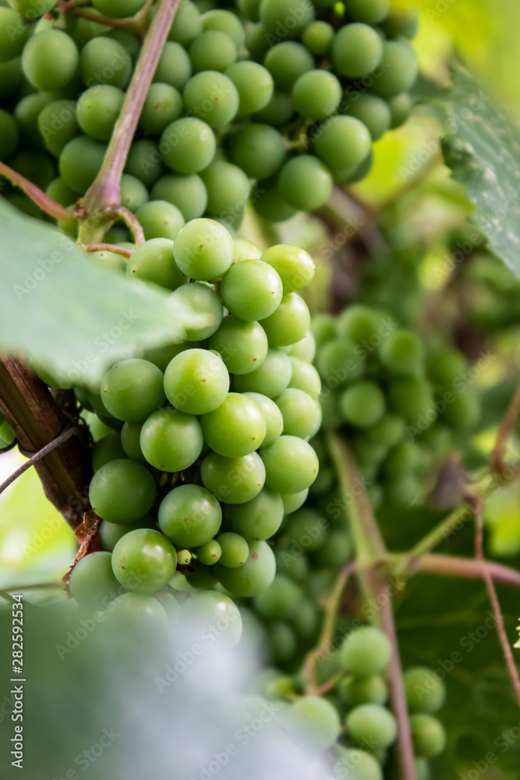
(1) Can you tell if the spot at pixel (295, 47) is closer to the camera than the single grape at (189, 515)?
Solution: No
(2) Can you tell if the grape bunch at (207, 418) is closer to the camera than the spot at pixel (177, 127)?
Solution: Yes
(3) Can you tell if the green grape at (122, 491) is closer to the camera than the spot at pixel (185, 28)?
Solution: Yes
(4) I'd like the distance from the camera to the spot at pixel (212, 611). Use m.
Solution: 0.24
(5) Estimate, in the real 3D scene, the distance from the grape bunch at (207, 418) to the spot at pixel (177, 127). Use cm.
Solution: 9
